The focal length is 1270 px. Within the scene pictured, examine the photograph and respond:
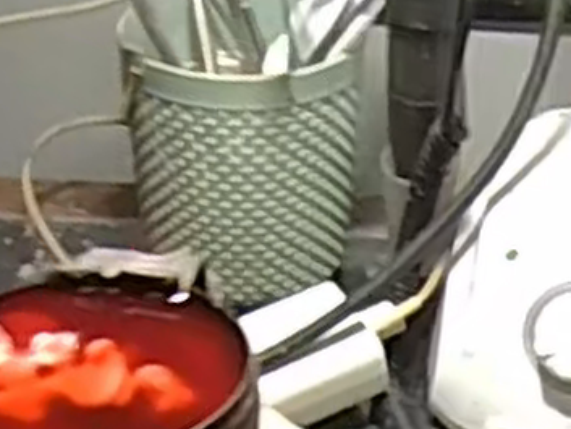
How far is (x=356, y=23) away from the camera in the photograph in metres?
0.48

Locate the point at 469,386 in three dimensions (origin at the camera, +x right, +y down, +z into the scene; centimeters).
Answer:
(6.4, 6.0, 44.1)

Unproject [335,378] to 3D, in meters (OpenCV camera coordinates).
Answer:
(0.017, 0.057, 0.440)

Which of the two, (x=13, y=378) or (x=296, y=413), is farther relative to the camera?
(x=296, y=413)

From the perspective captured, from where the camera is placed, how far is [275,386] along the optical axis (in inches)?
16.95

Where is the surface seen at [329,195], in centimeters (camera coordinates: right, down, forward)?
(1.8, -0.8, 51.8)

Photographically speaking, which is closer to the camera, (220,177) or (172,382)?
(172,382)

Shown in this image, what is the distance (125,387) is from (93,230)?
0.31 meters

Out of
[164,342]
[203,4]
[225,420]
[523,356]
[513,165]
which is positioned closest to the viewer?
[225,420]

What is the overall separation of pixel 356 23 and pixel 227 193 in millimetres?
82

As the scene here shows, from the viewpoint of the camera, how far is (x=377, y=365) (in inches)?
17.65

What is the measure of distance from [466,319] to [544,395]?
0.126 ft

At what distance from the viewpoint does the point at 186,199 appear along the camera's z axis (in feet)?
1.66

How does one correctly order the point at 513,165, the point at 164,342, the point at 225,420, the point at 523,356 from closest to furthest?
the point at 225,420 < the point at 164,342 < the point at 523,356 < the point at 513,165

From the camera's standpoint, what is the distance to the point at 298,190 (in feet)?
1.65

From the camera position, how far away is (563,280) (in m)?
0.43

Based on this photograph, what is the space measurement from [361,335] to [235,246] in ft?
0.25

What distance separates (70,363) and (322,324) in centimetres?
18.4

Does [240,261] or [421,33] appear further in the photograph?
[240,261]

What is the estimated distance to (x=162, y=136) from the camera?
19.72 inches

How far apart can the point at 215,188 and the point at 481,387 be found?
0.13m

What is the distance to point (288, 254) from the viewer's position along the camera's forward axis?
0.52 m

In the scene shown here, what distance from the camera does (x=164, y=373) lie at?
0.925ft
